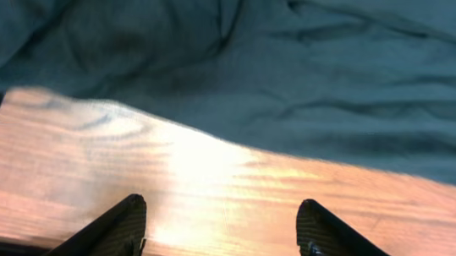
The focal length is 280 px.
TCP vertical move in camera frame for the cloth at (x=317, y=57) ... up
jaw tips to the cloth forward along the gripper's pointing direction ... 12 centimetres
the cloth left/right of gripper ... right
